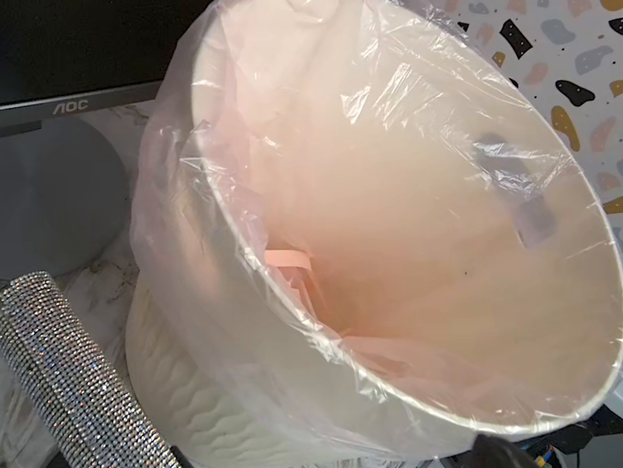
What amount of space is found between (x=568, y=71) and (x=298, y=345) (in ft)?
2.284

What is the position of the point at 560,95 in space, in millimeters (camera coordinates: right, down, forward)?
(350, -190, 735)

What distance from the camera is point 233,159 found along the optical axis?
0.198 m

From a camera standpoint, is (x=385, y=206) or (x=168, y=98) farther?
(x=385, y=206)

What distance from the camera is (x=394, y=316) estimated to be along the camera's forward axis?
426 mm

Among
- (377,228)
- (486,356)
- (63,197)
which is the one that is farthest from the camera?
(63,197)

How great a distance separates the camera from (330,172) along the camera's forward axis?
1.267ft

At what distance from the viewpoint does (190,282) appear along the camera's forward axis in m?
0.194

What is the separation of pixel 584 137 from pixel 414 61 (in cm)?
50.8

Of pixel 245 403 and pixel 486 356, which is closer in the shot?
pixel 245 403

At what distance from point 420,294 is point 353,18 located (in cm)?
21.0

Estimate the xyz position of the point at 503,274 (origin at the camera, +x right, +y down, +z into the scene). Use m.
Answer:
(0.129, 0.025, 0.358)

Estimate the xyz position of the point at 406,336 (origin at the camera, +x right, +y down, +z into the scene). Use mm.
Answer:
(72, 76, 409)

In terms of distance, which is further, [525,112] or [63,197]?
[63,197]

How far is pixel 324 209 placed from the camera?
1.368ft

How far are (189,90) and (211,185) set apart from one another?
0.047 metres

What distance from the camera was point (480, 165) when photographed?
0.347m

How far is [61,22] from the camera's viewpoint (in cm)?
24.1

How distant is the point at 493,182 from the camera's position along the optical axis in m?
0.349

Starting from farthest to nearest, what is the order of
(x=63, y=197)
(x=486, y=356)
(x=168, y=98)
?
(x=63, y=197)
(x=486, y=356)
(x=168, y=98)

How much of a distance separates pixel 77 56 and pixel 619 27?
686 mm

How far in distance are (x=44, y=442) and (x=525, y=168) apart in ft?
1.331

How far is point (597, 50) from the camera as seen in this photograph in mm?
690
